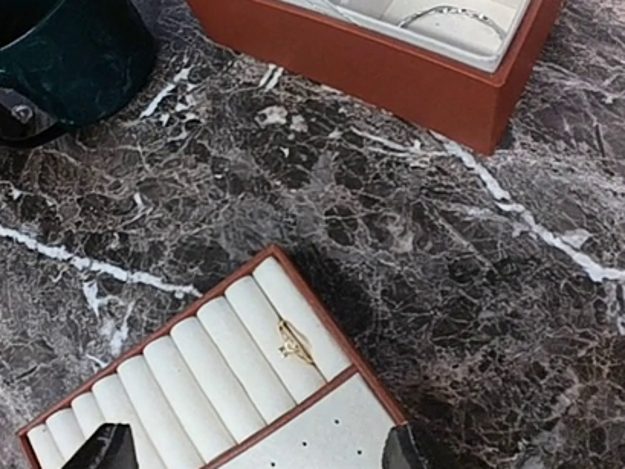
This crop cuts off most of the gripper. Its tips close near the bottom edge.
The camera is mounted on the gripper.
Prompt: Please say distance from gripper finger tip until the jewelry at (440, 8).
Response: I'd put it at 0.23 m.

